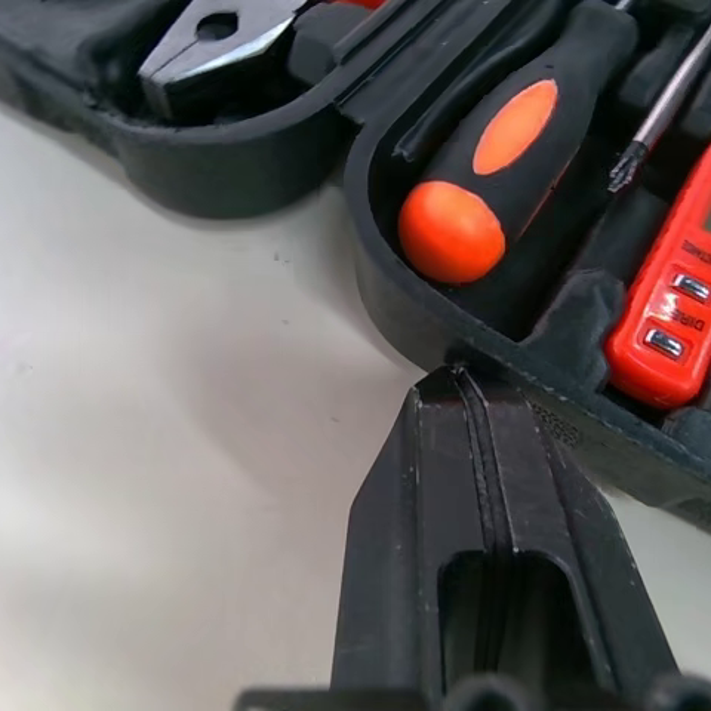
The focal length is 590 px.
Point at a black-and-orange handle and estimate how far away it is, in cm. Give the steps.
Pixel: (508, 150)
Edge pixels: (474, 108), (563, 170)
Apparent span = sqrt((563 - 474)**2 + (170 - 108)**2) = 108 px
True span ~ 2.0 cm
Depth = focal length * true span / apparent span = 590 * 2.0 / 108 = 10.9 cm
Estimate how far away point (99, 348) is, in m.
0.11
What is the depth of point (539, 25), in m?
0.12
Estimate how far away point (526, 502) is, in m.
0.06
